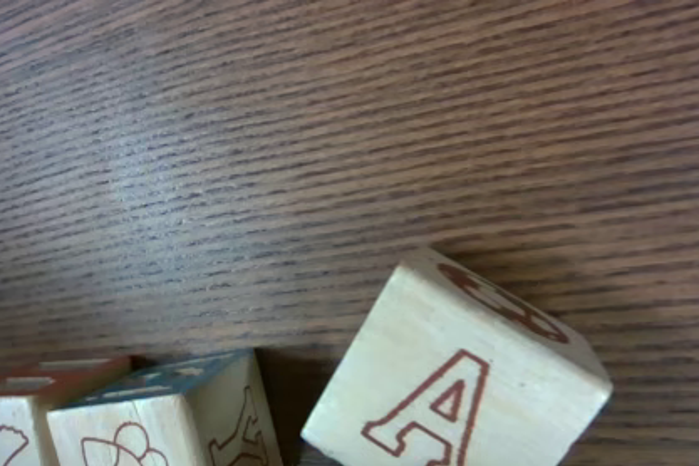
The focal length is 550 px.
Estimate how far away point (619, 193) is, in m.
0.087
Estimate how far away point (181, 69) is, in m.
0.108
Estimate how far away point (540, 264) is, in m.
0.092
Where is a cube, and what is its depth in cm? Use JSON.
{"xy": [458, 426], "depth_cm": 7.1}
